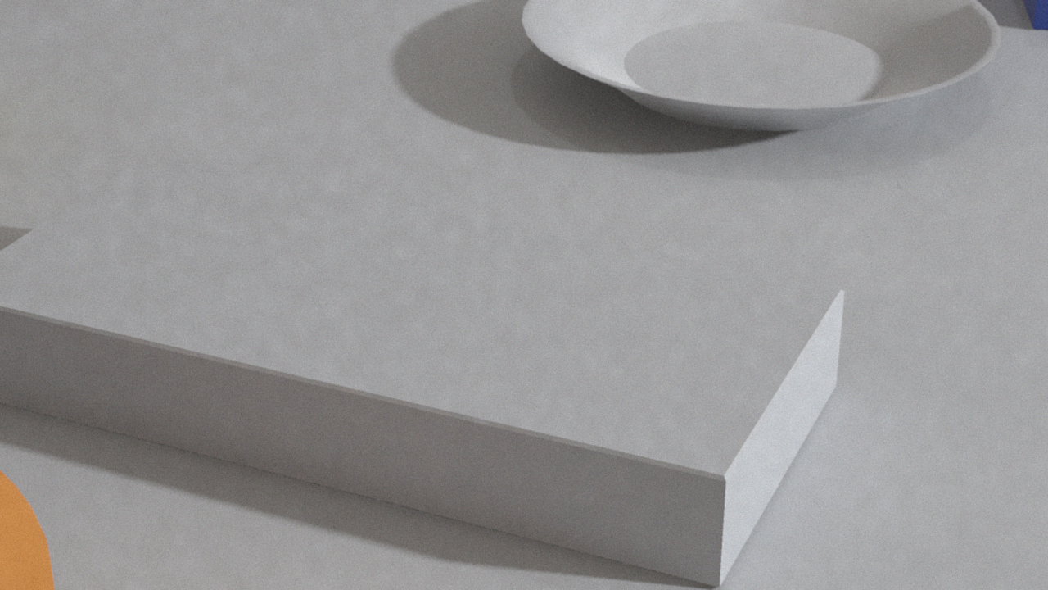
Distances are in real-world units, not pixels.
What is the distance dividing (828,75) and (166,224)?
0.27 m

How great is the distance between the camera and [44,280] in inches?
18.95

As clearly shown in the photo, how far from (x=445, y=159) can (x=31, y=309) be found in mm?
187

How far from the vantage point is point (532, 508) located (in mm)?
427

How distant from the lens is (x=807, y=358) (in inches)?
17.87

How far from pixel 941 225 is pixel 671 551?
20.3 centimetres

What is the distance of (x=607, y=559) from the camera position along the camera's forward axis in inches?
16.76

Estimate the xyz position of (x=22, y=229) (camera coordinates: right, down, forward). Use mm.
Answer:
(-152, -20, 575)

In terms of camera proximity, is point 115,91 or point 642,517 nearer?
point 642,517

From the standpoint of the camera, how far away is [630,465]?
41.1 centimetres

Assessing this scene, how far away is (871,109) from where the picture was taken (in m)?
0.64

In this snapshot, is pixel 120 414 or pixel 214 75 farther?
pixel 214 75

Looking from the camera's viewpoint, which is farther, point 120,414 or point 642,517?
point 120,414

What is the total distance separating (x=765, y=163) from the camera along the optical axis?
61.9cm

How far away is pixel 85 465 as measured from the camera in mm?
459

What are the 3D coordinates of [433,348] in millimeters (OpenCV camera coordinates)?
(-21, 13, 451)

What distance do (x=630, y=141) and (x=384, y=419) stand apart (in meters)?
0.23

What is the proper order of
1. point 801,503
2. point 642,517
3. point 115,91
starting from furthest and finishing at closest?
1. point 115,91
2. point 801,503
3. point 642,517

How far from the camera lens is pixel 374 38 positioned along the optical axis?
72.2 cm

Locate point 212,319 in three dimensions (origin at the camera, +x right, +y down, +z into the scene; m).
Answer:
(-0.076, 0.006, 0.464)

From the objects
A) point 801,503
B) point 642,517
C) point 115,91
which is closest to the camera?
point 642,517

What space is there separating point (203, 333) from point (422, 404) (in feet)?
0.21

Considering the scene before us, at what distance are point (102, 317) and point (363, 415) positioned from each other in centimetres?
7.5
